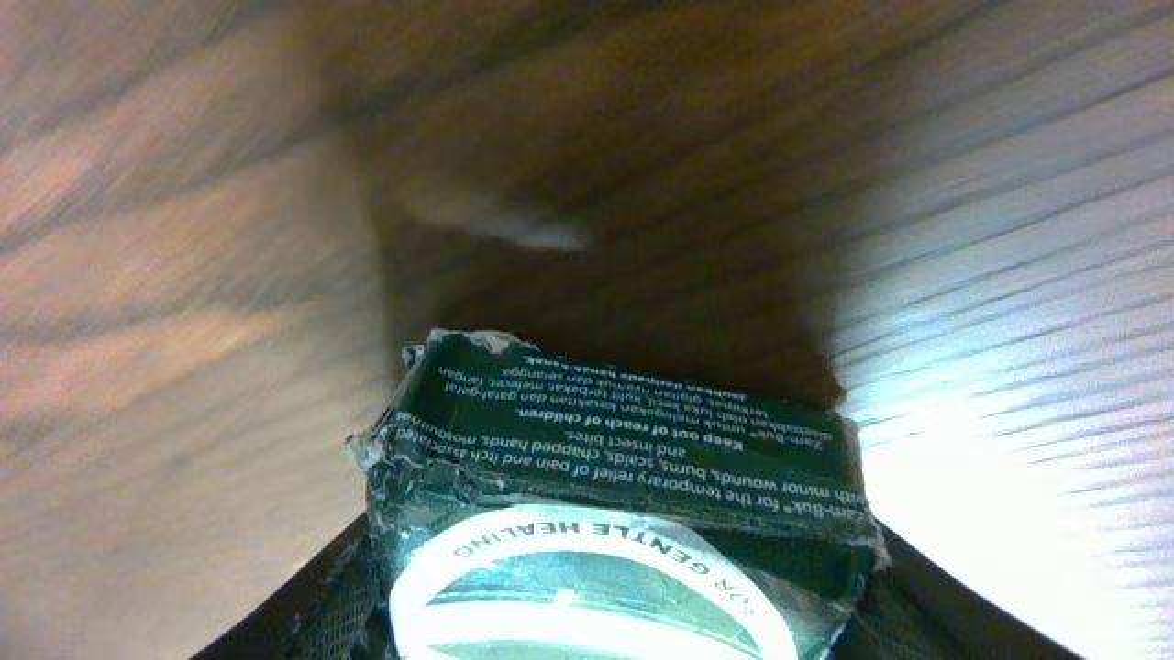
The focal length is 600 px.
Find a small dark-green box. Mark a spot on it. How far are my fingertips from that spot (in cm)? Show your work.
Where the fingertips would meet: at (580, 546), depth ≈ 9.5 cm
Small dark-green box: at (624, 440), depth ≈ 7.2 cm
Ahead = object depth - fingertip depth = 7.2 - 9.5 = -2.3 cm
Right of the fingertips ≈ 0.5 cm
Down from the fingertips ≈ -2.1 cm
Straight-line distance = √(ahead² + right² + down²) = √((-2.3)² + 0.5² + (-2.1)²) = 3.2 cm
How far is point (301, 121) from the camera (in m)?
0.08
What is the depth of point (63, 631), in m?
0.18
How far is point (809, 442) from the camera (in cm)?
7.6
